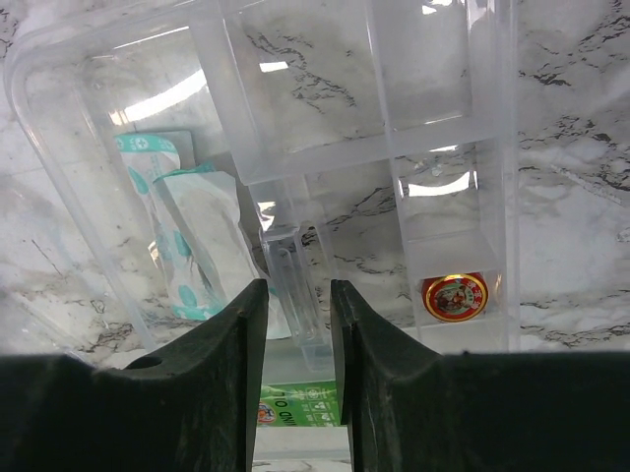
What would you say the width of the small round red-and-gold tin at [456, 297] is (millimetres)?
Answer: Around 25 millimetres
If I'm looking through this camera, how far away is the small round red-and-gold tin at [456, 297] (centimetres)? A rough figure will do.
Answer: Around 15 centimetres
